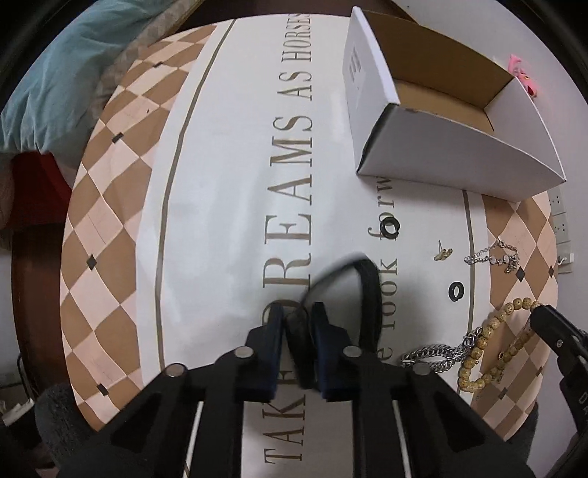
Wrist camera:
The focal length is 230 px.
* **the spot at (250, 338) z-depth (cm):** 9.3
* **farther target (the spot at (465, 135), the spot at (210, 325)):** spot at (210, 325)
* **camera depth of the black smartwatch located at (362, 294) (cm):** 13.1
